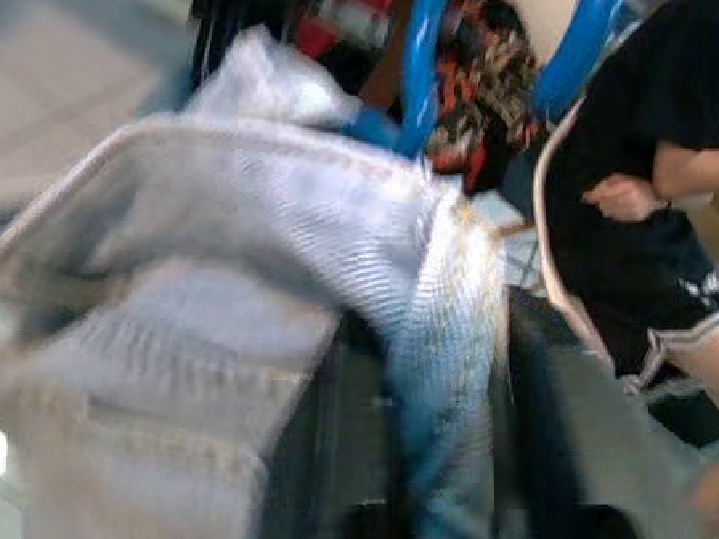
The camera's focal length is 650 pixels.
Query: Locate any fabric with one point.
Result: column 345, row 259
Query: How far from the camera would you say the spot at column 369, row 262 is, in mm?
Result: ~85 mm
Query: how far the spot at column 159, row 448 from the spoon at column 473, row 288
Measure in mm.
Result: No spoon in view, so I can't say.
